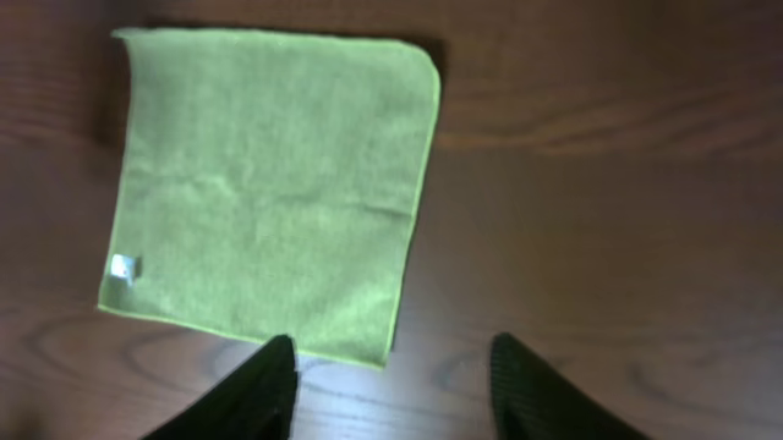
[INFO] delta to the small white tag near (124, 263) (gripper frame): 27.6 cm left, 14.2 cm down and 27.9 cm forward
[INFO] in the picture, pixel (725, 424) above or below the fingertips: Below
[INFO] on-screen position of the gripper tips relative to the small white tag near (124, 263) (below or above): Below
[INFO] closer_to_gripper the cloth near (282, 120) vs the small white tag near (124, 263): The cloth
